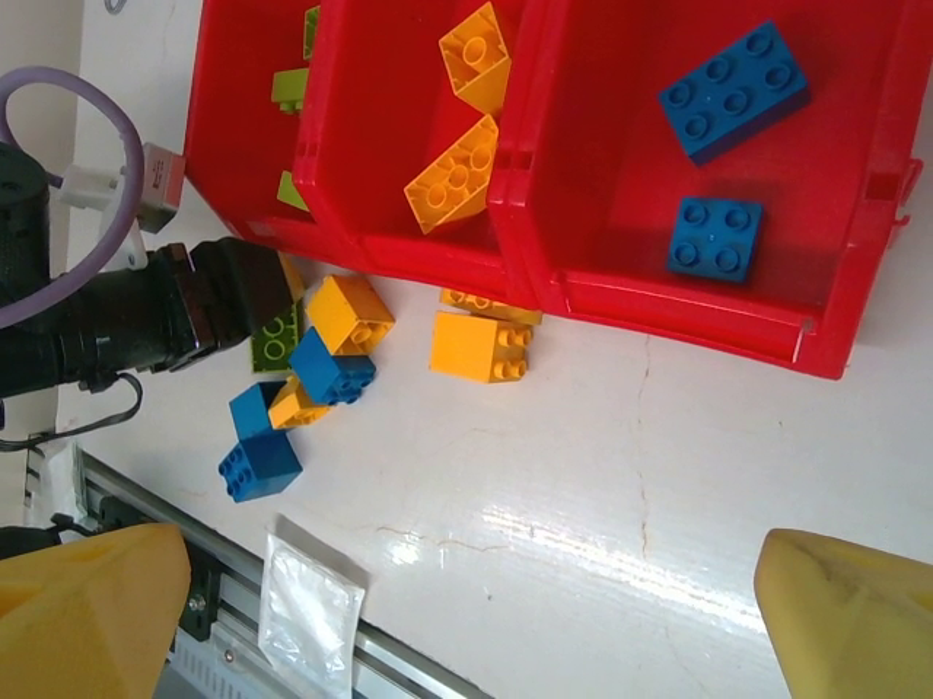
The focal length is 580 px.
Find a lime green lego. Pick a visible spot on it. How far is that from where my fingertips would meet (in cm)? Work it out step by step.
Where the fingertips would meet: pixel (472, 554), depth ~ 9.4 cm
Lime green lego: pixel (289, 83), depth ~ 36.3 cm
Forward = object depth - fingertip depth = 36.3 - 9.4 = 26.9 cm
Right of the fingertips ~ -11.3 cm
Down from the fingertips ~ -20.3 cm
Total distance = sqrt(forward**2 + right**2 + down**2) = sqrt(26.9**2 + (-11.3)**2 + (-20.3)**2) = 35.5 cm
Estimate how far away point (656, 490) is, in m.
0.265
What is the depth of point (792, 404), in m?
0.233
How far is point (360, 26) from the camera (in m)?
0.282
